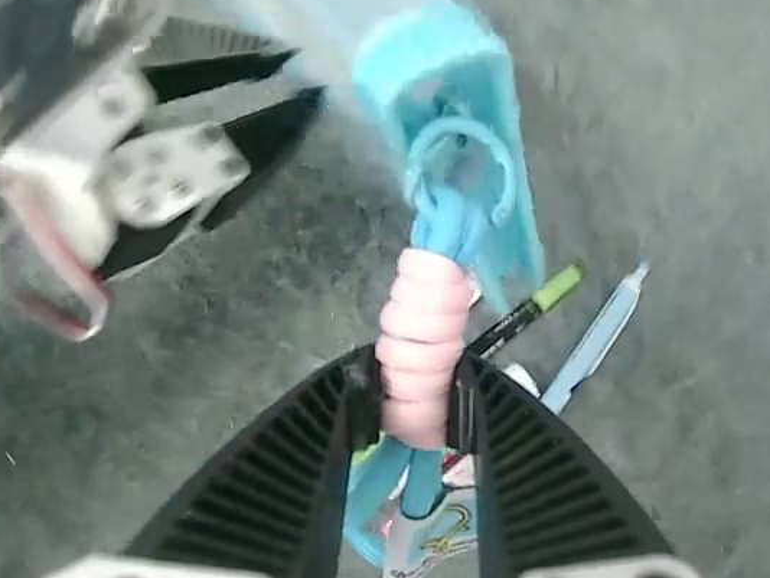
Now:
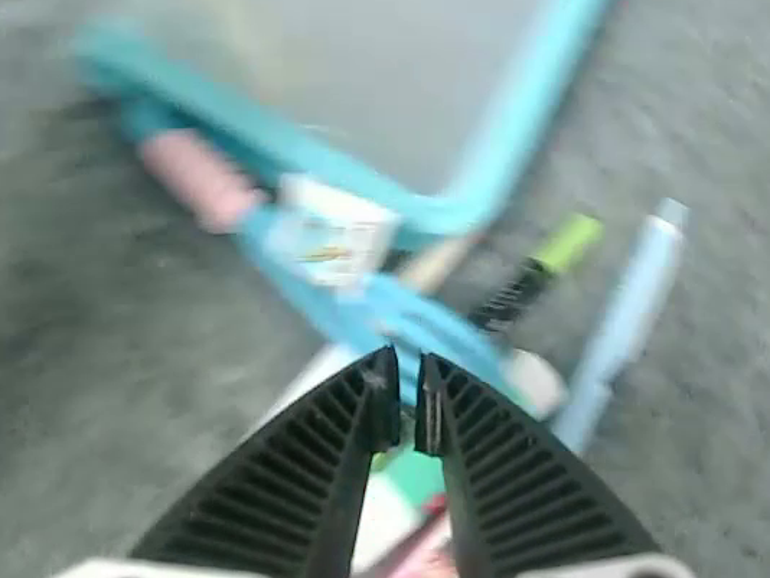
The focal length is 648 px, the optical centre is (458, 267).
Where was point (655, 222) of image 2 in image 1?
[628, 275]
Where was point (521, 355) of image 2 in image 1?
[512, 365]
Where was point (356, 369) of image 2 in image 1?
on the gripper
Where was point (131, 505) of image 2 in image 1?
hidden
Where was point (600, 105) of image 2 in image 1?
[598, 183]
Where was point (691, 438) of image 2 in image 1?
[632, 435]
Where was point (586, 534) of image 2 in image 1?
on the gripper
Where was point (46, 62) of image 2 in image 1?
hidden
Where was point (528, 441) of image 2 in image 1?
on the gripper
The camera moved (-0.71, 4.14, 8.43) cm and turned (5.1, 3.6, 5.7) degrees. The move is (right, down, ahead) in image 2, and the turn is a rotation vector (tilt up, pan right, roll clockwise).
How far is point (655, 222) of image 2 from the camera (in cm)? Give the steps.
Match in image 1: (628, 275)
Lens distortion: small
With the camera's turn undone = (628, 275) rotated by (-5.1, -3.6, -5.7) degrees = (589, 318)
Parallax in y = 318 − 222 = 96 px
Pixels from centre = 318 − 267 = 51 px
Depth = (focal length × move down − pixels from centre × move ahead) ÷ parallax = (648 × 4.14 − 51 × 8.43) ÷ 96 = (2682.72 − 429.93) ÷ 96 = 2252.79 ÷ 96 = 23.5 cm
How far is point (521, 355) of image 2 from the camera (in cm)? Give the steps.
Match in image 1: (512, 365)
Lens distortion: small
With the camera's turn undone = (512, 365) rotated by (-5.1, -3.6, -5.7) degrees = (484, 420)
Parallax in y = 420 − 355 = 65 px
Pixels from centre = 420 − 267 = 153 px
Depth = (focal length × move down − pixels from centre × move ahead) ÷ parallax = (648 × 4.14 − 153 × 8.43) ÷ 65 = (2682.72 − 1289.79) ÷ 65 = 1392.93 ÷ 65 = 21.4 cm
